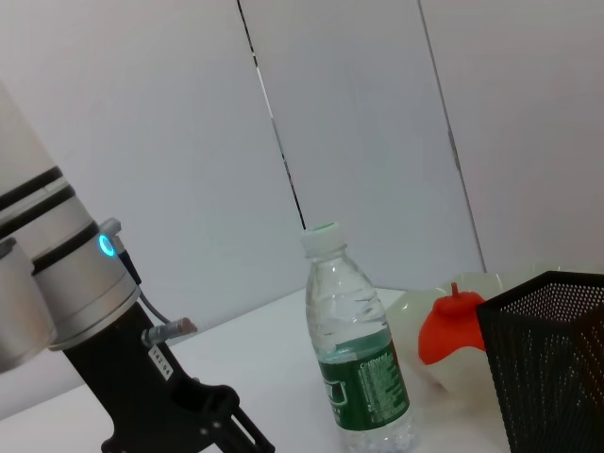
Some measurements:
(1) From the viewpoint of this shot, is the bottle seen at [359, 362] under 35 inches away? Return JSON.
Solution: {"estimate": true}
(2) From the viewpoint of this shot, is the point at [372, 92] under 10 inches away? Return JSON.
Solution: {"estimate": false}
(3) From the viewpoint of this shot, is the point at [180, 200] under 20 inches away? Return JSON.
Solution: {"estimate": false}
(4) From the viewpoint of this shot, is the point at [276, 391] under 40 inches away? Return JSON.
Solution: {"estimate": true}
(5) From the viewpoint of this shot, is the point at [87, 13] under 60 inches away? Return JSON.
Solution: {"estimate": true}
